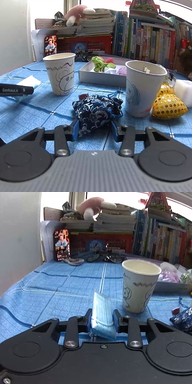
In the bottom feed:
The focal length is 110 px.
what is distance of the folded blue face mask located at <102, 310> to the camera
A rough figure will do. 0.14 meters.
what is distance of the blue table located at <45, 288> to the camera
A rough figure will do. 0.28 meters.
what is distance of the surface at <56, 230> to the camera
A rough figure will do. 0.48 meters.
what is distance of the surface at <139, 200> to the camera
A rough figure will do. 0.51 meters.
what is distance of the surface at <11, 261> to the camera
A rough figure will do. 0.25 meters.
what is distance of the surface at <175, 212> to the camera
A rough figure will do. 0.46 meters.
